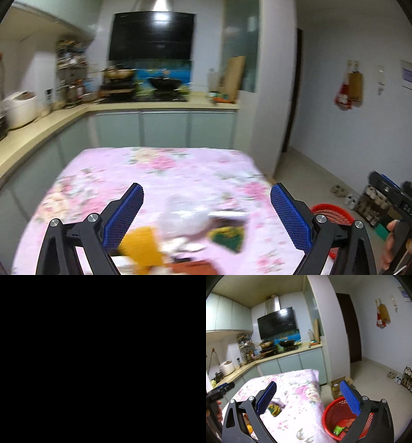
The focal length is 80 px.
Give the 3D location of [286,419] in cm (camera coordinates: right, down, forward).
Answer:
(-7.9, 21.9, 22.3)

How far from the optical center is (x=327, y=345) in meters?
0.967

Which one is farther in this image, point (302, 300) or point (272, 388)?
point (302, 300)

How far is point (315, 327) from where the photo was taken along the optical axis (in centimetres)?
122.2

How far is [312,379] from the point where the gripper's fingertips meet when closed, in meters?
0.372

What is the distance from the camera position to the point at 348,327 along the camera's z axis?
178.5cm

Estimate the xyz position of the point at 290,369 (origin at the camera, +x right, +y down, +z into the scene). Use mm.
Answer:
(-297, 159, 1281)

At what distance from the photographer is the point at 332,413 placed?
0.920 feet

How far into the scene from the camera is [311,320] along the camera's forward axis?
1624 mm

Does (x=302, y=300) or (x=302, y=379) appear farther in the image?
(x=302, y=300)

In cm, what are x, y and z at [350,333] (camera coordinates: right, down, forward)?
(113.9, -72.4, 183.0)

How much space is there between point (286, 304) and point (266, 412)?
1.948 metres

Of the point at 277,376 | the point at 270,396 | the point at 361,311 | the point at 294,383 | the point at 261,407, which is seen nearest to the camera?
the point at 261,407

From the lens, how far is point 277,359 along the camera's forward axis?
1219 mm

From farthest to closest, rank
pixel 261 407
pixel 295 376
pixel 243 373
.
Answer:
pixel 243 373
pixel 295 376
pixel 261 407

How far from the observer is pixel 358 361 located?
201.8 cm

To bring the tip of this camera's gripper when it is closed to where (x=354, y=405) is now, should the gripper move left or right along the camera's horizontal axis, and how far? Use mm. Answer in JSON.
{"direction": "right", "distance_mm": 48}

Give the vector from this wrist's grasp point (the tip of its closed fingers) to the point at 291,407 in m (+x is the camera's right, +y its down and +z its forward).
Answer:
(-0.070, 0.162, 0.153)

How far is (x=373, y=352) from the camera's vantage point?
5.032 feet

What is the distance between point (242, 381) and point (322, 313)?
1356 millimetres

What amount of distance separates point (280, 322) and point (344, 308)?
1673mm

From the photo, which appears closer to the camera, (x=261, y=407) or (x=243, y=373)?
(x=261, y=407)

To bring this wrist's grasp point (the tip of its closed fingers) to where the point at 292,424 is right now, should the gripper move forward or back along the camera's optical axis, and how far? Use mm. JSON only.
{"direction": "forward", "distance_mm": 70}

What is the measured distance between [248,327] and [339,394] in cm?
218.7

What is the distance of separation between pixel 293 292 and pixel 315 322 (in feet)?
3.682

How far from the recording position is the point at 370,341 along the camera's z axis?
153.8 centimetres

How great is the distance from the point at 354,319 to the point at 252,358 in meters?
2.714
